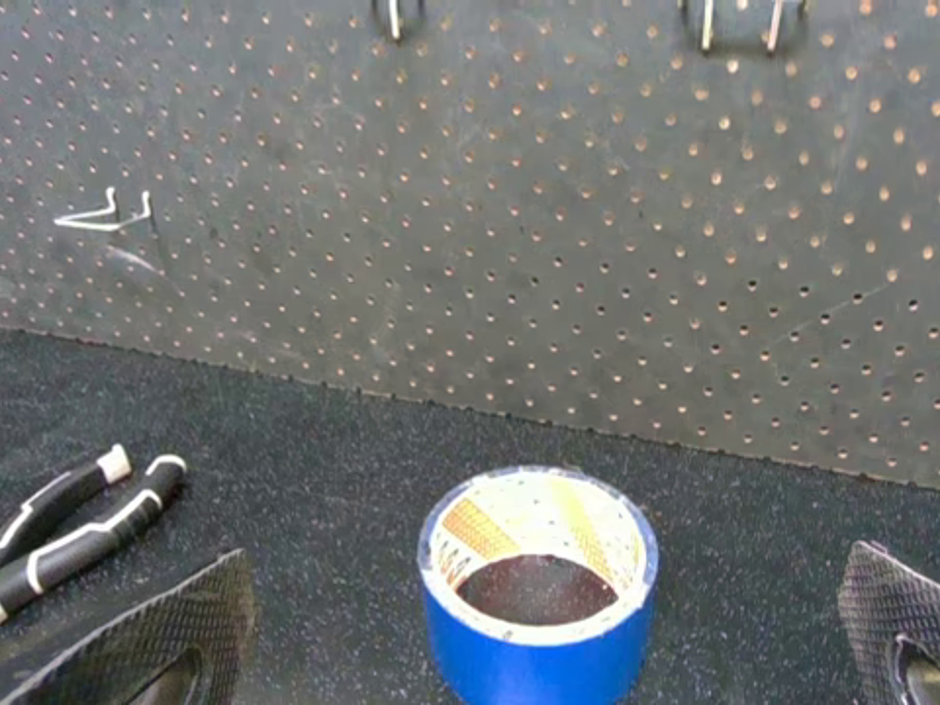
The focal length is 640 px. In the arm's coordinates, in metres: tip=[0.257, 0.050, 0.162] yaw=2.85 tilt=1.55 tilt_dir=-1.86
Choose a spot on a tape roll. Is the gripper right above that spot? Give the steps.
Tape roll: at (537, 586)
Spot straight below the gripper: below the picture
Offset right in the picture ~ -0.003 m
Offset up in the picture ~ 0.129 m
Picture right, in the arm's axes = (cos(yaw), sin(yaw)) = (cos(2.85), sin(2.85)) = (-0.958, 0.287)
Picture up, in the arm's axes = (-sin(yaw), cos(yaw)) = (-0.287, -0.958)
Move = offset right * picture right + offset up * picture up = -0.003 * (-0.958, 0.287) + 0.129 * (-0.287, -0.958) = (-0.034, -0.124) m
Goal = tip + move = (0.257, 0.050) + (-0.034, -0.124) = (0.223, -0.074) m
Length of the move = sqrt((-0.034)**2 + (-0.124)**2) = 0.129 m
Lined up (within 0.02 m)? 0.129 >= 0.02, so no
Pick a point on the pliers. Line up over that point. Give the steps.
Pliers: at (67, 559)
Spot straight below the gripper: below the picture
Offset right in the picture ~ -0.215 m
Offset up in the picture ~ 0.129 m
Picture right, in the arm's axes = (cos(yaw), sin(yaw)) = (cos(2.85), sin(2.85)) = (-0.958, 0.287)
Picture up, in the arm's axes = (-sin(yaw), cos(yaw)) = (-0.287, -0.958)
Move = offset right * picture right + offset up * picture up = -0.215 * (-0.958, 0.287) + 0.129 * (-0.287, -0.958) = (0.169, -0.185) m
Goal = tip + move = (0.257, 0.050) + (0.169, -0.185) = (0.426, -0.135) m
Length of the move = sqrt(0.169**2 + (-0.185)**2) = 0.251 m
Lined up before moving (within 0.02 m)? 0.251 >= 0.02, so no
